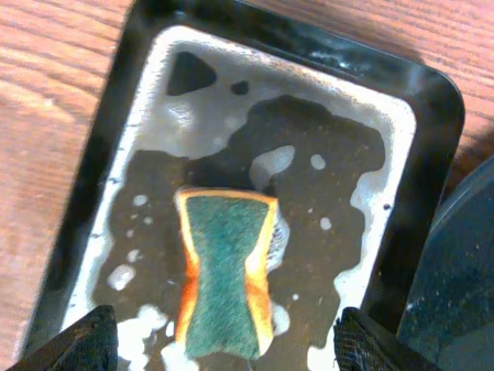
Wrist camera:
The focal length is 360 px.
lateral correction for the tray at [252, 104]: right 0.6 inches
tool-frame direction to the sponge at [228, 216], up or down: down
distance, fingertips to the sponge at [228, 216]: 4.0 inches
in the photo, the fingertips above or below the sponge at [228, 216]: below
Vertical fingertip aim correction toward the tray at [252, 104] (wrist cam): up
